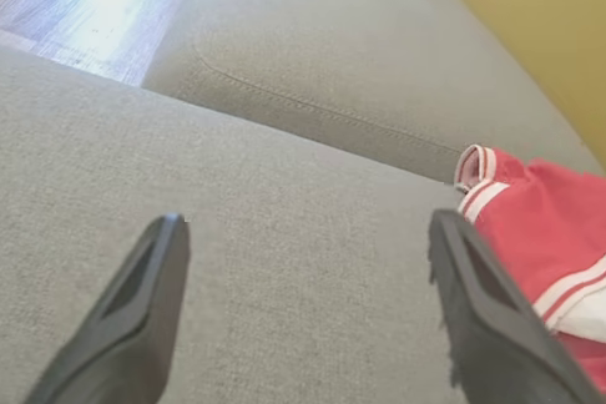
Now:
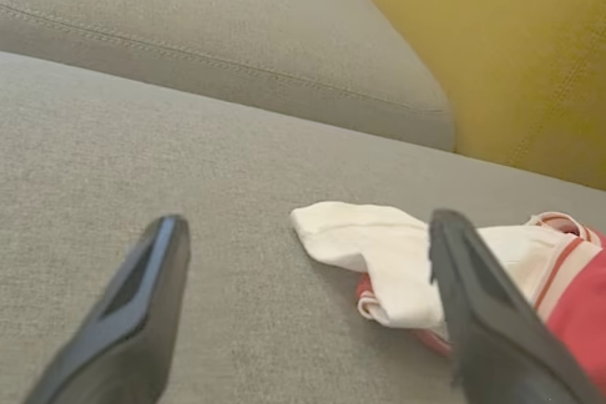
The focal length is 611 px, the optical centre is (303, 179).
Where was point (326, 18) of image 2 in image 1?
[493, 97]
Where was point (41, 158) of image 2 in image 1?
[282, 213]
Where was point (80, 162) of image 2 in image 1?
[311, 219]
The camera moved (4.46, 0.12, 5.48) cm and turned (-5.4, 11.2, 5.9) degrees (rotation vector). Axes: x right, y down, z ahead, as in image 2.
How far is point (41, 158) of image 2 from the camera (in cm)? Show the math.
Match in image 1: (282, 213)
Lens distortion: small
With the camera's turn undone = (282, 213) rotated by (5.4, -11.2, -5.9) degrees = (161, 164)
Parallax in x = 161 − 41 = 120 px
Pixels from centre = 161 − 303 = -142 px
Depth = (focal length × move right − pixels from centre × move ahead) ÷ parallax = (611 × 4.46 − (-142) × 5.48) ÷ 120 = (2725.06 − (-778.16)) ÷ 120 = 3503.22 ÷ 120 = 29.2 cm
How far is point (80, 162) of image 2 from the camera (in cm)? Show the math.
Match in image 1: (311, 219)
Lens distortion: small
With the camera's turn undone = (311, 219) rotated by (5.4, -11.2, -5.9) degrees = (192, 167)
Parallax in x = 192 − 80 = 112 px
Pixels from centre = 192 − 303 = -111 px
Depth = (focal length × move right − pixels from centre × move ahead) ÷ parallax = (611 × 4.46 − (-111) × 5.48) ÷ 112 = (2725.06 − (-608.28)) ÷ 112 = 3333.34 ÷ 112 = 29.8 cm
